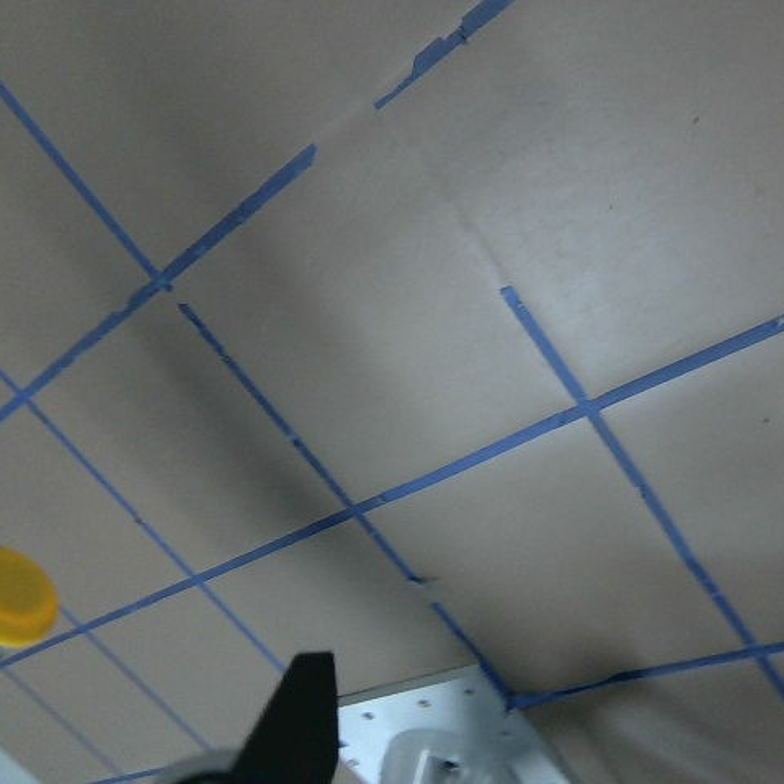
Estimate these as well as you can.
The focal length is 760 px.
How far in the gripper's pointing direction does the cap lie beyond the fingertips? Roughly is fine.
177 mm

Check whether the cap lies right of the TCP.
nope

